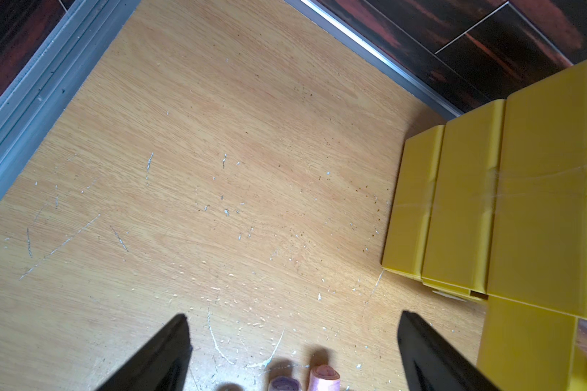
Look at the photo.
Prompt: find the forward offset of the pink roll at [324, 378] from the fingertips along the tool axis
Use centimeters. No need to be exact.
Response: 10 cm

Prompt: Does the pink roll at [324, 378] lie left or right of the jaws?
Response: right

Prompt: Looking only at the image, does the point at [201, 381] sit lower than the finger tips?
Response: yes

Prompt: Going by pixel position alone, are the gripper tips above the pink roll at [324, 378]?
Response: yes

